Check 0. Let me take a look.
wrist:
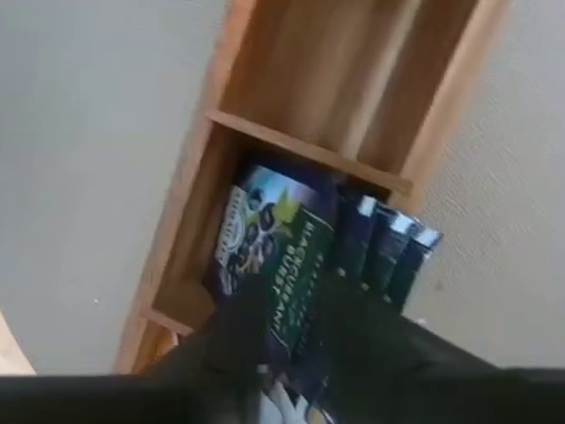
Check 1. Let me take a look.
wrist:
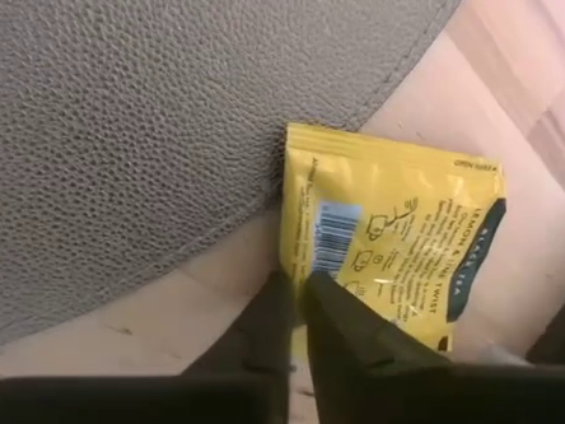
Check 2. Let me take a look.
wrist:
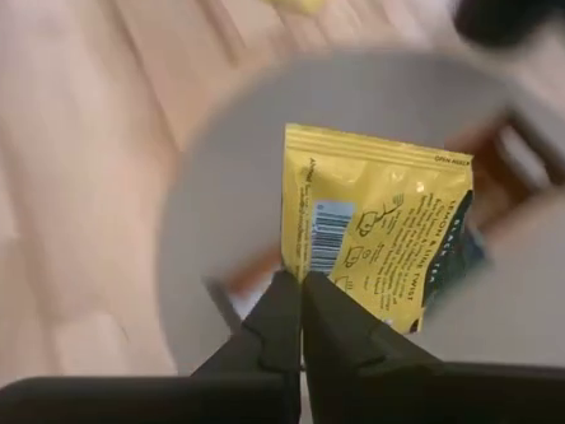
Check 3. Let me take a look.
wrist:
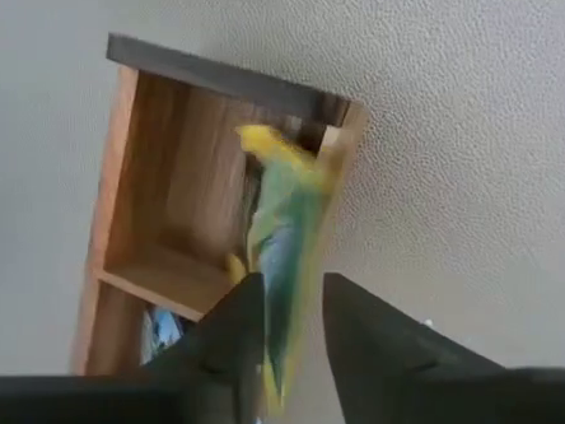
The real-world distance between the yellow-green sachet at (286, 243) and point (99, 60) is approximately 5in.
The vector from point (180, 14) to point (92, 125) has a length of 3in.
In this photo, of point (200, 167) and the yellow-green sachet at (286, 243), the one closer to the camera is the yellow-green sachet at (286, 243).
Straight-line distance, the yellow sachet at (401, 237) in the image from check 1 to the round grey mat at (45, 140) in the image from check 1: 4in.
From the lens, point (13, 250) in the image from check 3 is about 9in away.
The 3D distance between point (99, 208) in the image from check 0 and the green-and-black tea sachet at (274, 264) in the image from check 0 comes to 4in.
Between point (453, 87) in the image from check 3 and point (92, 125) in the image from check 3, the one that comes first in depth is point (453, 87) in the image from check 3.
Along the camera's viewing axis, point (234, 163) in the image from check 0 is 7in out.
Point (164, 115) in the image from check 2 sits 14in from the camera.
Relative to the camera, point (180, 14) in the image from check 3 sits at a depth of 7in.
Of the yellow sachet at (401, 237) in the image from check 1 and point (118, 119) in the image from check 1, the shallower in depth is point (118, 119) in the image from check 1.
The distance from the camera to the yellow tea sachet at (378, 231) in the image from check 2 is 5in.
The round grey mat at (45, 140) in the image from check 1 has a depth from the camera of 3in.
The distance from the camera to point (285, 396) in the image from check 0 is 5in.
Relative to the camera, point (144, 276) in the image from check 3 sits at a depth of 6in.
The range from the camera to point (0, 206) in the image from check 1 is 3in.
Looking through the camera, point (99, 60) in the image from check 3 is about 7in away.
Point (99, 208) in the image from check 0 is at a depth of 8in.
